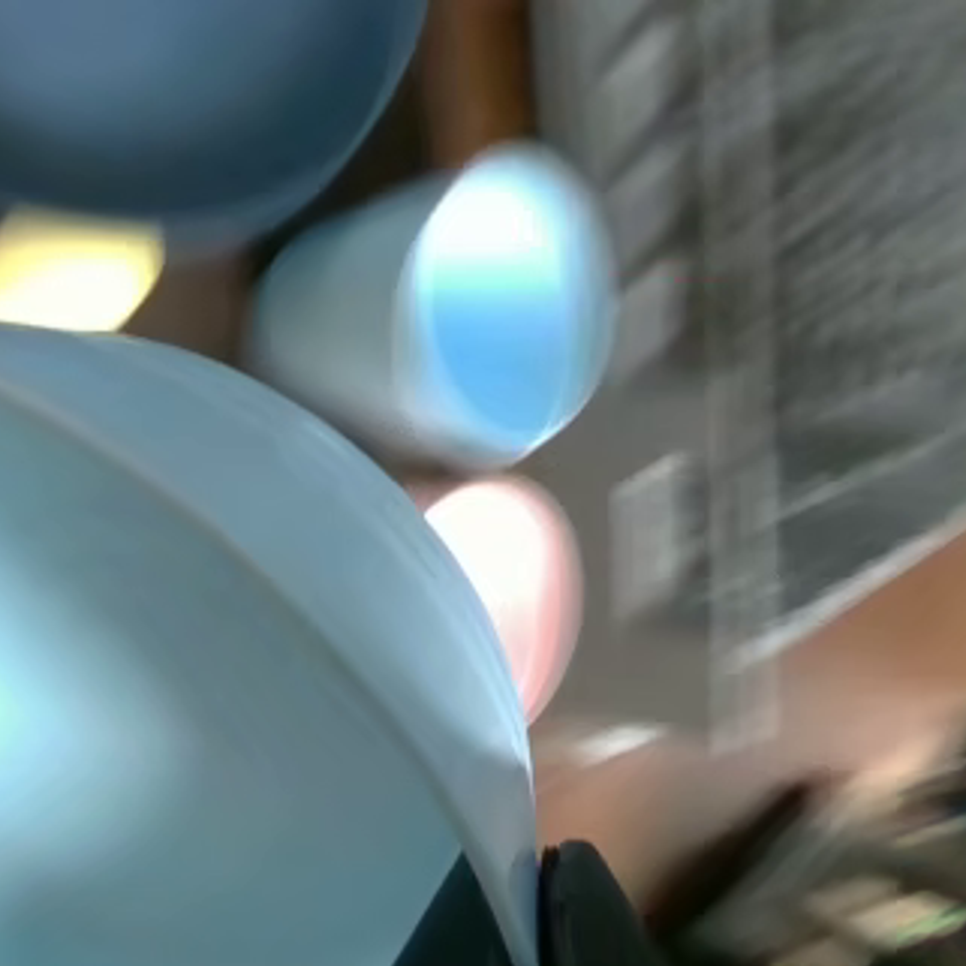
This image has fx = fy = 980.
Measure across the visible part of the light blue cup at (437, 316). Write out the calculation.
Real size ≈ 7.7 cm
Opposite edges: (385, 196), (501, 464)
Size in the image = sqrt((501 - 385)^2 + (464 - 196)^2) = 292 px
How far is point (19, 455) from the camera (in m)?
0.114
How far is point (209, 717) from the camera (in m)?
0.131
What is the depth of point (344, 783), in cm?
12.5
